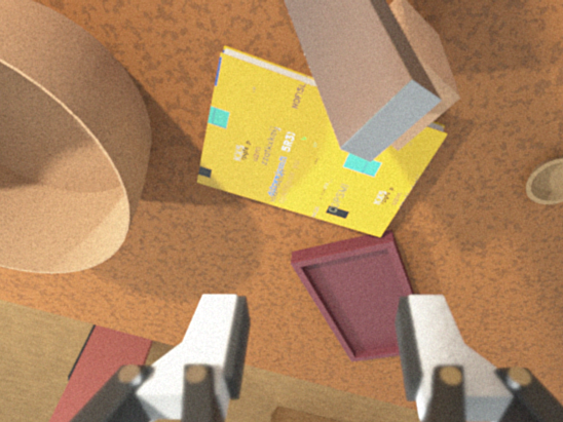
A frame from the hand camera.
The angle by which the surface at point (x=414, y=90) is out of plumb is 66°.
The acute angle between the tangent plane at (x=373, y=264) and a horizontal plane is 0°.
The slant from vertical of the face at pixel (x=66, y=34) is 11°.
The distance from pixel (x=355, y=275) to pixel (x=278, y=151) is 203 millimeters.
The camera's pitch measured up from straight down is 42°.
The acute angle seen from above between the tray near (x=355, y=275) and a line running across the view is 66°.
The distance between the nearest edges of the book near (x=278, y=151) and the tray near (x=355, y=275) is 5 millimeters.
